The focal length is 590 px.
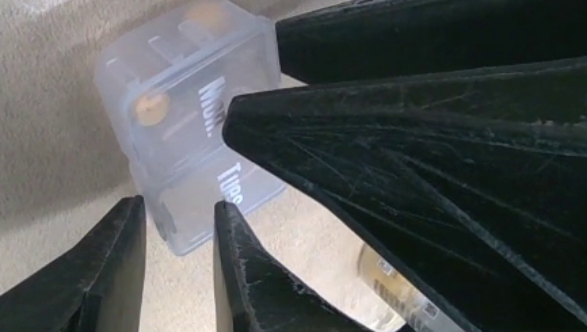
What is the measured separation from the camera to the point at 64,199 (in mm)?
145

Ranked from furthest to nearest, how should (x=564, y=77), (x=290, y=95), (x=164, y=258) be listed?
(x=164, y=258), (x=290, y=95), (x=564, y=77)

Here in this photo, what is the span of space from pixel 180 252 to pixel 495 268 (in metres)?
0.073

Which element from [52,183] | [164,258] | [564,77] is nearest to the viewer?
[564,77]

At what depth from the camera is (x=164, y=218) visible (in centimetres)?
14.2

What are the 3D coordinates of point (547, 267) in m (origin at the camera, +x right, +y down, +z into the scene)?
(0.044, 0.017, 0.111)

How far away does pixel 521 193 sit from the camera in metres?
0.109

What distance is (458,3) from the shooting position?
120 mm

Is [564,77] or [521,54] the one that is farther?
[521,54]

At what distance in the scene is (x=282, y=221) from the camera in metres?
0.218

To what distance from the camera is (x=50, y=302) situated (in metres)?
0.080

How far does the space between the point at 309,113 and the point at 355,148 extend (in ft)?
0.037

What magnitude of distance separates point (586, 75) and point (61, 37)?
0.320 ft

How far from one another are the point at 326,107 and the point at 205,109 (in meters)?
0.035

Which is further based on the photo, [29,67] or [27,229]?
[27,229]

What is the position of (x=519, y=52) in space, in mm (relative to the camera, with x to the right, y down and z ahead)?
(45, -23, 124)

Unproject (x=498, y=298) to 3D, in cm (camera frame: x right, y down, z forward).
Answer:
(3.9, 2.5, 12.3)

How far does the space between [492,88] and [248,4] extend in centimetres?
7.3

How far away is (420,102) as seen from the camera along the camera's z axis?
104 millimetres

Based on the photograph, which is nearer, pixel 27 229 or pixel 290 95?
pixel 290 95

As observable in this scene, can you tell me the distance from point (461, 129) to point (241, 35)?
0.055 m

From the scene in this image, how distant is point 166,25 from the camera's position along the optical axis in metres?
0.131

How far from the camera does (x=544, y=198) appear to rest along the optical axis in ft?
0.354
